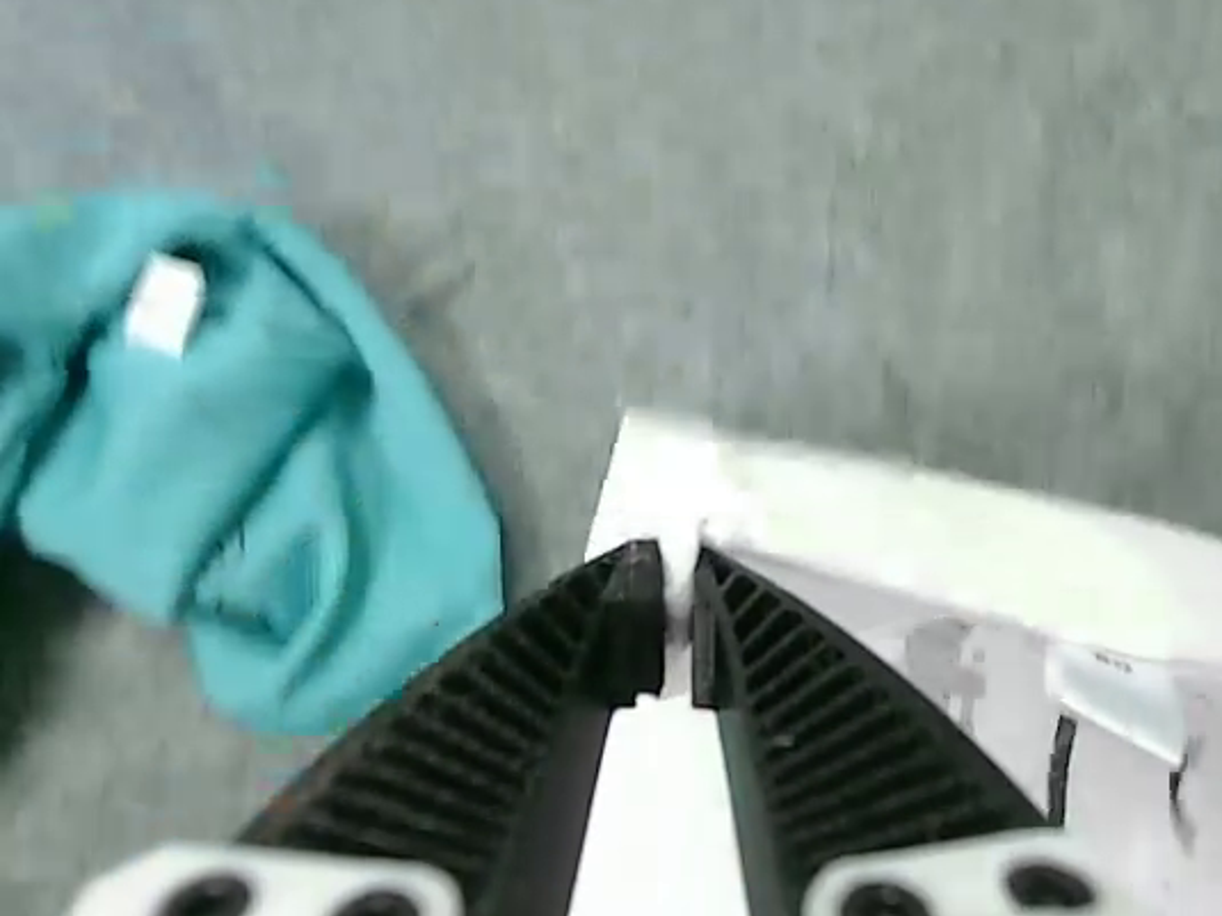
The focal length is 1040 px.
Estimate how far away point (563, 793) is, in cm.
9.3
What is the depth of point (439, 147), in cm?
24.2
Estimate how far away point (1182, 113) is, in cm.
23.4
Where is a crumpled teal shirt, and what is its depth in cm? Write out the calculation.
Pixel: (215, 439)
Endpoints: (50, 561), (378, 312)
Span in the image = sqrt((378 - 50)^2 + (561 - 312)^2) = 412 px
Real span ≈ 8.0 cm
Distance = focal length * real span / span in the image = 1040 * 8.0 / 412 = 20.2 cm
